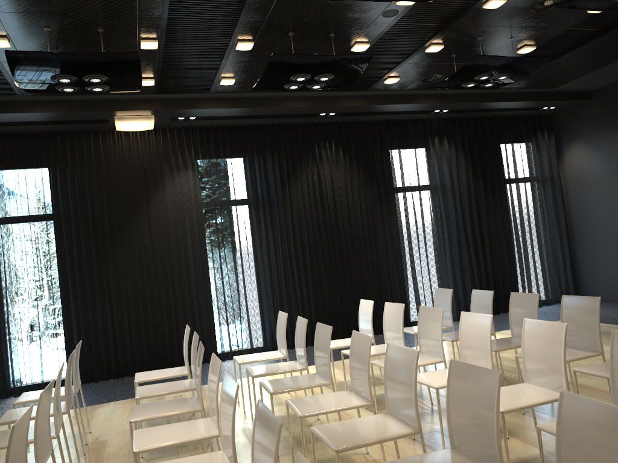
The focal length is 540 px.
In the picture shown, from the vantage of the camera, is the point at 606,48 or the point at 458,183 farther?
the point at 458,183

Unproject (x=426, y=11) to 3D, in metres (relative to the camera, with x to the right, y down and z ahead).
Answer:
(1.16, -2.18, 5.30)

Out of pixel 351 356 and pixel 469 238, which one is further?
pixel 469 238

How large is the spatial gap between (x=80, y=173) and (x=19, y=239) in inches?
46.0

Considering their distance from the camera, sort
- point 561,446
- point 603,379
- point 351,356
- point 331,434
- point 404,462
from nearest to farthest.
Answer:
point 561,446 → point 404,462 → point 331,434 → point 351,356 → point 603,379

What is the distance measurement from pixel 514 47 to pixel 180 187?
15.9ft

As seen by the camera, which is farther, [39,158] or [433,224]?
[433,224]

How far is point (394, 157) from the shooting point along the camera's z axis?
29.1 feet

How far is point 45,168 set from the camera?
724 centimetres

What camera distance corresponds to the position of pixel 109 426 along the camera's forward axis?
203 inches

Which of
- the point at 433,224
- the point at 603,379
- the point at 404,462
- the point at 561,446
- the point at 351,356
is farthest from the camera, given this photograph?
the point at 433,224

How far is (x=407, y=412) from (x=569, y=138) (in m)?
8.50

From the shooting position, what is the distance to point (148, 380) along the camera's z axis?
487cm

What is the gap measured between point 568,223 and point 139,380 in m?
8.33

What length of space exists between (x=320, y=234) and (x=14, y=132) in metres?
4.46

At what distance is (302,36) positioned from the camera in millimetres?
5515

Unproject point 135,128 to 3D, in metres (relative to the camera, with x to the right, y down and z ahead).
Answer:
(-2.40, -1.42, 7.39)

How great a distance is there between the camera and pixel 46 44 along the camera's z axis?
5.04 meters

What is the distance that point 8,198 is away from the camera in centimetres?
712

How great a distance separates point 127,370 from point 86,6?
4.78m

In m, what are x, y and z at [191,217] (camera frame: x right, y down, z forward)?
(-1.71, -0.20, 7.76)

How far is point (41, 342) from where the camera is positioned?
7.00m

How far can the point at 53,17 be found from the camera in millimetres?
4525
